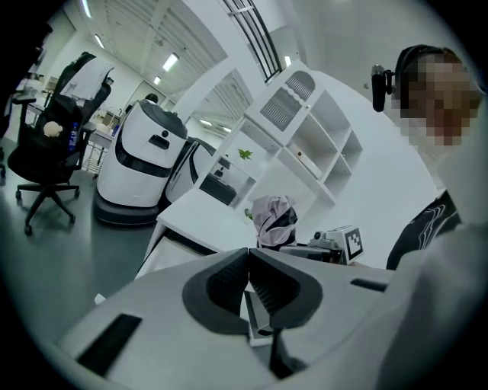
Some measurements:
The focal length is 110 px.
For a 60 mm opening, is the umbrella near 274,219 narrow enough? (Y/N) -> N
